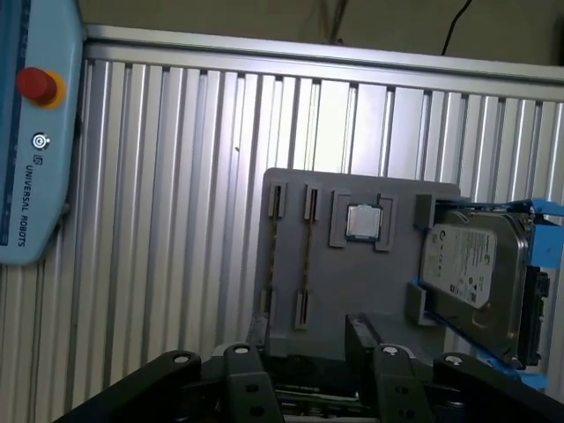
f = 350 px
To fit around the small square chip @ (361,223), the fingers should spread 0.033 metres.
The ram @ (306,265) sits 0.361 metres from the camera.
The small square chip @ (361,223) appears at a camera distance of 0.351 metres.
